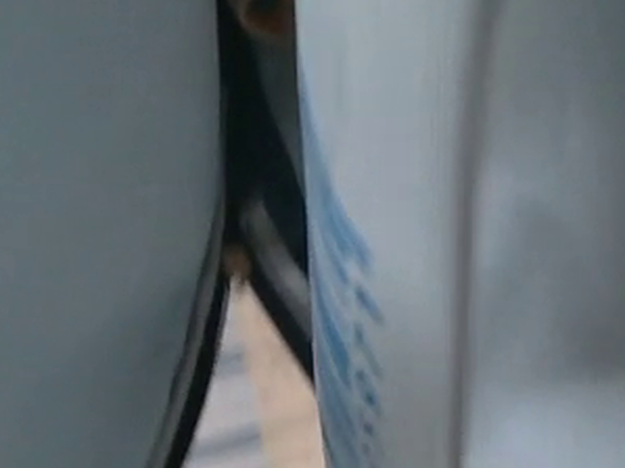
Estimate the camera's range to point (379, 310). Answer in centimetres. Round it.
Around 5 centimetres
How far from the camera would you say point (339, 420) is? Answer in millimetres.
Around 57 millimetres
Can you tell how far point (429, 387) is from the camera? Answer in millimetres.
Around 51 millimetres
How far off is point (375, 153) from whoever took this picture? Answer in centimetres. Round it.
Around 5 centimetres
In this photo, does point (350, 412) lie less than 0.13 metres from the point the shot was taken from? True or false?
True
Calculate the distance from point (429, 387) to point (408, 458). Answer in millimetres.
Around 5 millimetres
